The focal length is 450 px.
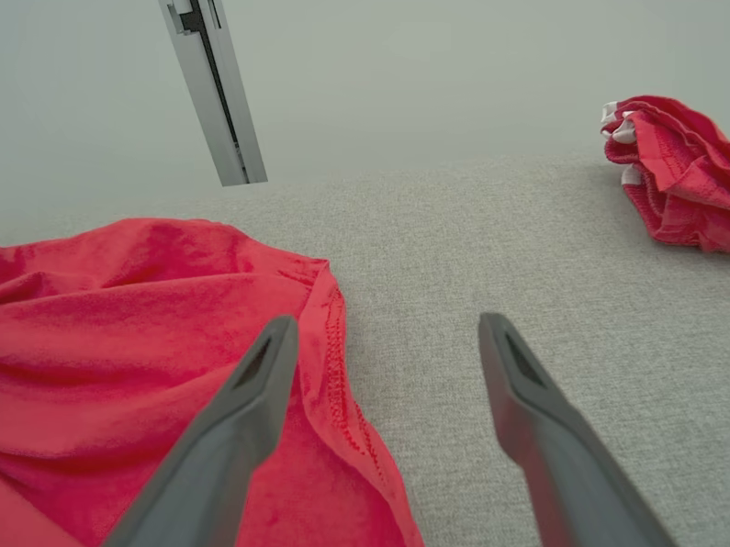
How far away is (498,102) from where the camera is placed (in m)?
0.690

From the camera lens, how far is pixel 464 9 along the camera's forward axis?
619 mm

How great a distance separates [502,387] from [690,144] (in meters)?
0.248

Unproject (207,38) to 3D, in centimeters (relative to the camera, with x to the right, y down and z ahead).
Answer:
(-22.0, -32.9, 64.2)

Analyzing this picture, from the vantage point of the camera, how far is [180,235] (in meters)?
0.242

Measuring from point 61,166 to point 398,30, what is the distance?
1.854 feet

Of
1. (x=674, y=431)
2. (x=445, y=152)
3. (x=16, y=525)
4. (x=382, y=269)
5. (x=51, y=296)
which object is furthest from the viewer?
(x=445, y=152)

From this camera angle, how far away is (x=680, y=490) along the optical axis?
0.507 ft

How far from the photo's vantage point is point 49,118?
2.250 feet

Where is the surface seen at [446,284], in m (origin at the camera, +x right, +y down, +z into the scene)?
(0.046, 0.007, 0.255)

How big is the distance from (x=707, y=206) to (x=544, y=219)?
9.3 centimetres

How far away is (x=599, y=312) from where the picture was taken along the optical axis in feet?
0.741

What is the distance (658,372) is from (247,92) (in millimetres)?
647

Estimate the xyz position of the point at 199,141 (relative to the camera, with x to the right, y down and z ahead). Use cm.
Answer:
(-25.9, -20.5, 71.4)

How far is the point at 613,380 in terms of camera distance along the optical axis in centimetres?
19.3

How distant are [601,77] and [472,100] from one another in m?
0.193

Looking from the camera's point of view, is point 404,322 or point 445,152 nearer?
point 404,322

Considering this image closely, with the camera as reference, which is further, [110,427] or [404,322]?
[404,322]

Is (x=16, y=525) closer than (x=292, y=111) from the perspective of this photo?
Yes

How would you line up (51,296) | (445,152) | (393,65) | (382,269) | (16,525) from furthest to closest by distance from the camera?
(445,152)
(393,65)
(382,269)
(51,296)
(16,525)

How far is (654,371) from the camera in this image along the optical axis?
0.195 m

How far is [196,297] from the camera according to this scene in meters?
0.216

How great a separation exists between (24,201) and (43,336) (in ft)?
2.351
